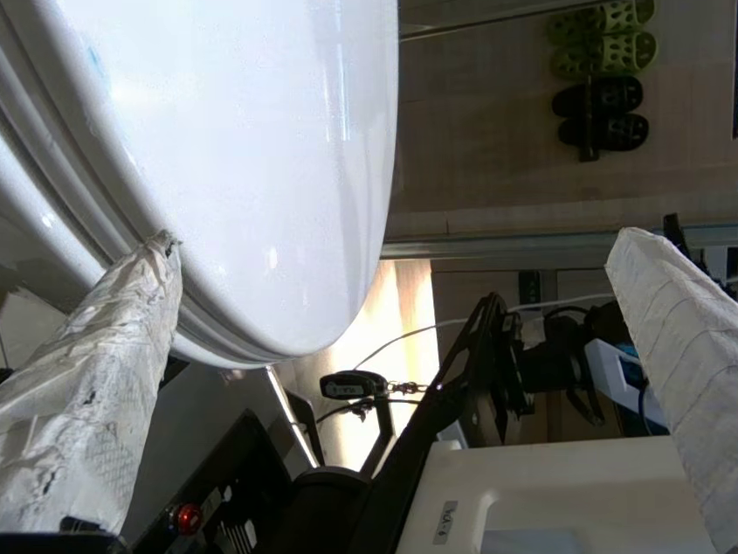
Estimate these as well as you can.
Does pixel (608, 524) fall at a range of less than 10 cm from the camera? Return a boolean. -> false
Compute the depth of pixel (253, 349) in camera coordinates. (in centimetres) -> roughly 24.9 cm
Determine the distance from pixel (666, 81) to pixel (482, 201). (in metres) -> roughly 0.547 m
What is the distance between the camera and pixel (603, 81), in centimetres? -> roughly 147.4 cm
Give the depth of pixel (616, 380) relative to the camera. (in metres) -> roughly 0.594 m
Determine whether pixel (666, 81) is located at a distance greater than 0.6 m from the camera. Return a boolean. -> true
